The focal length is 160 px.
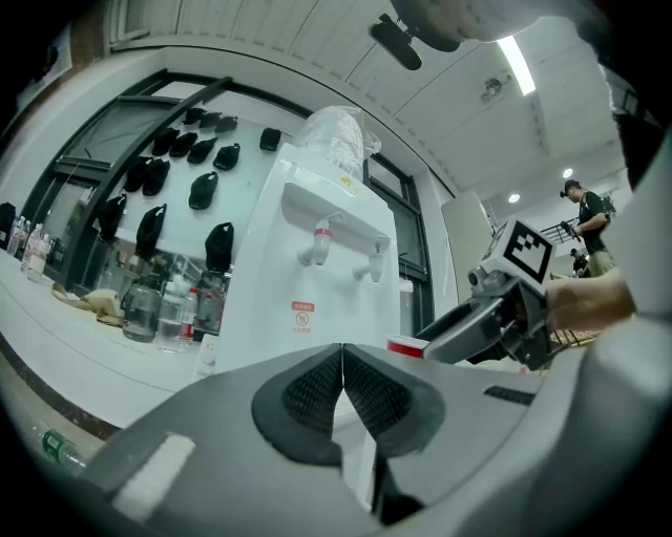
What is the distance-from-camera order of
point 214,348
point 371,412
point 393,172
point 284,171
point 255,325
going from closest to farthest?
point 371,412
point 255,325
point 284,171
point 214,348
point 393,172

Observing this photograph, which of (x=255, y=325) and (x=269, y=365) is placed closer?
(x=269, y=365)

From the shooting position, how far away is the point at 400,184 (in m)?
2.030

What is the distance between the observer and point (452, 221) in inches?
57.18

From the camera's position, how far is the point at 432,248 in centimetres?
159.4

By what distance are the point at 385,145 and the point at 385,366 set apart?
91.41 inches

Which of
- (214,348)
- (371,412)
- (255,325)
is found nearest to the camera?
(371,412)

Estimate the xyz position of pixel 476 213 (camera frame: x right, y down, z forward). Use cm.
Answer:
(134.1, -52.6, 122.4)

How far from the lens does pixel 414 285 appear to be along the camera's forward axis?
162.5 cm

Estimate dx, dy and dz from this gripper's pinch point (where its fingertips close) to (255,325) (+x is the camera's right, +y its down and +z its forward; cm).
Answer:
(-10.7, 1.6, 5.9)

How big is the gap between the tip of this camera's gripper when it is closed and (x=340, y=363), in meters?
0.018

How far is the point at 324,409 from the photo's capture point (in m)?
0.080

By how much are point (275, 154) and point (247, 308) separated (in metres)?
1.296

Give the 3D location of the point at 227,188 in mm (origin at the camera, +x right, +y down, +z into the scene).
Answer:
(-664, -469, 771)

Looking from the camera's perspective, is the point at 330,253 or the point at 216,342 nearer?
the point at 330,253

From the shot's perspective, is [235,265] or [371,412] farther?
[235,265]

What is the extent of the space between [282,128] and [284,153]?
145.0 cm

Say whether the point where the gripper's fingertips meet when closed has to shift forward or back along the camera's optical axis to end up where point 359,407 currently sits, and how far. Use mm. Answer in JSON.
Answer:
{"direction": "back", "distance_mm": 27}

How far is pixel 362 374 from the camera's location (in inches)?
3.30

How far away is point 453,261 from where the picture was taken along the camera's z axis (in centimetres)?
137.4

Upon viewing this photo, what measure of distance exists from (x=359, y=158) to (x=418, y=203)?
177.8 cm

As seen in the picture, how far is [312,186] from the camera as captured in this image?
0.755ft

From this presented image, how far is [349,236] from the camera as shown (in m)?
0.300

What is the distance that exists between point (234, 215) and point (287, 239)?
78.5cm

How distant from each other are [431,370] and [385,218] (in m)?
0.330

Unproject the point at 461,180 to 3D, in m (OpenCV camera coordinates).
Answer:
(2.195, -1.551, 2.222)

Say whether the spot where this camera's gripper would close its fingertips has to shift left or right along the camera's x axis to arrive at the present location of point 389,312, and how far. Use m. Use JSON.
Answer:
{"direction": "right", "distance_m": 0.089}
